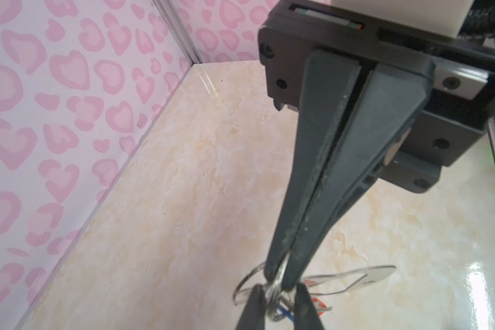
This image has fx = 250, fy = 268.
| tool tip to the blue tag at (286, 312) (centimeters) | 0.8 |
